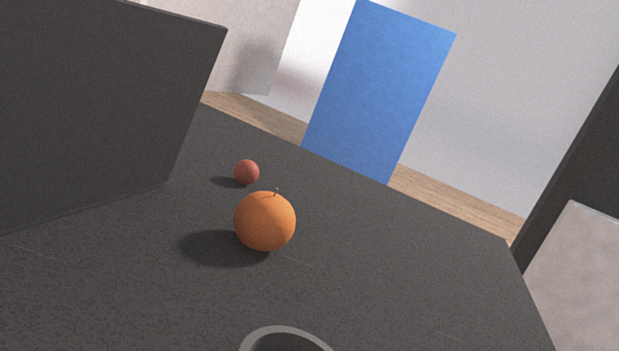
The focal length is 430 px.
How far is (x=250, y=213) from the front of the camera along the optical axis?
47.7 centimetres

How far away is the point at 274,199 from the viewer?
0.491m

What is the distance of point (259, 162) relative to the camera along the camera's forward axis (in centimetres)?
79.9

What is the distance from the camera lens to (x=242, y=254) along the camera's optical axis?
0.488 m

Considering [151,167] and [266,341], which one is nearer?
[266,341]

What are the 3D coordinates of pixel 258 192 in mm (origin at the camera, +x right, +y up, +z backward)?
(-60, -20, -502)

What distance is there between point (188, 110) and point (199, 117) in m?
0.417

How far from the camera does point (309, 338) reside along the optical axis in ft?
1.184

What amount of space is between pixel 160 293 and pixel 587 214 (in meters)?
1.563

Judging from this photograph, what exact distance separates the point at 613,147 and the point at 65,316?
172.7 centimetres

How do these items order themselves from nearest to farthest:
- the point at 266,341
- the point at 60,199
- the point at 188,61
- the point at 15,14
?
the point at 15,14, the point at 266,341, the point at 60,199, the point at 188,61

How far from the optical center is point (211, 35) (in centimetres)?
47.9

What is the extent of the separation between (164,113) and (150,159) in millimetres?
62

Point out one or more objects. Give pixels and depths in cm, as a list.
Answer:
- ball [246, 172]: 65.2 cm

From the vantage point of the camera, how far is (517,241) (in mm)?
1681

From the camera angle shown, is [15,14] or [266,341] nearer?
[15,14]

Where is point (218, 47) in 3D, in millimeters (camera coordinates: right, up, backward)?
(-107, 150, -504)

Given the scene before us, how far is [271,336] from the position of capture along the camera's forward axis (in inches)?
13.87
